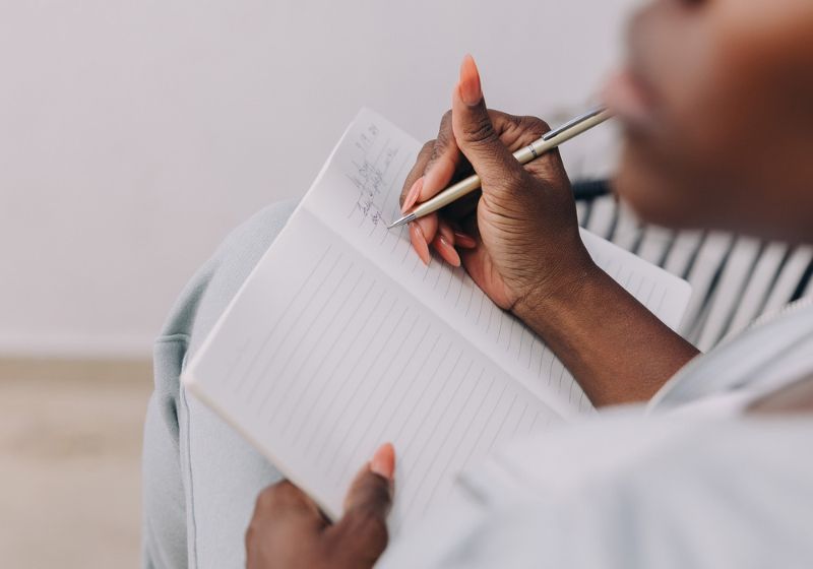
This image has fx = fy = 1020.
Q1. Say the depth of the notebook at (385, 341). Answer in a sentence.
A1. The camera sees the notebook at (385, 341) at a depth of 510 mm.

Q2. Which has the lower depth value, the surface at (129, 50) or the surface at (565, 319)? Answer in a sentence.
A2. In the depth comparison of the surface at (129, 50) and the surface at (565, 319), the closer one is the surface at (565, 319).

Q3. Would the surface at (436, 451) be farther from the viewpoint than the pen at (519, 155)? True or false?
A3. false

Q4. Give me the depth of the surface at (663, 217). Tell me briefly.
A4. The surface at (663, 217) is at a depth of 463 mm.

